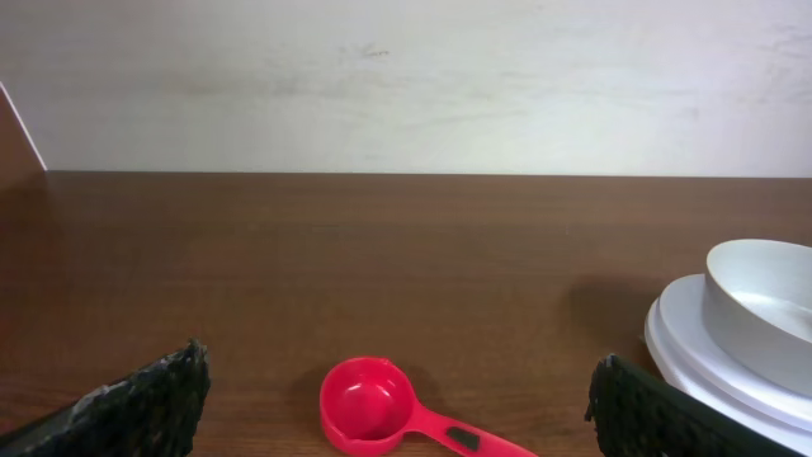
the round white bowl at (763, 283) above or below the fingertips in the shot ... above
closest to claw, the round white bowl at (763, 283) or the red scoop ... red scoop
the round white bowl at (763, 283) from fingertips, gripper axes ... right 10.6 inches; down 4.0 inches; forward 7.4 inches
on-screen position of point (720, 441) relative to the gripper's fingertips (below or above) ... below
